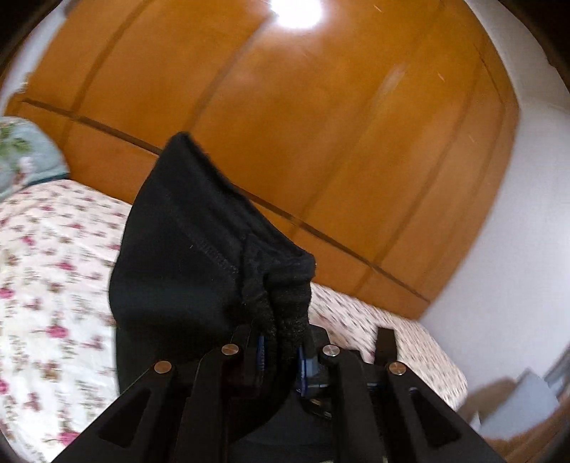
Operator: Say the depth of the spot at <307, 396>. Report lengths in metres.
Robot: Around 0.062 metres
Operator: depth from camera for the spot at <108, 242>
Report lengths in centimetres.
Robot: Around 31.5 centimetres
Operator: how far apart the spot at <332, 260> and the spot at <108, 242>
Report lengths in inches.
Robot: Around 26.0 inches
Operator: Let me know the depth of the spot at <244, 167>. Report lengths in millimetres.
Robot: Around 532 millimetres
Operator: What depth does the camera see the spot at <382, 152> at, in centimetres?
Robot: Around 59.6 centimetres
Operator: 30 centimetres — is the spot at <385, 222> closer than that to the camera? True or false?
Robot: False
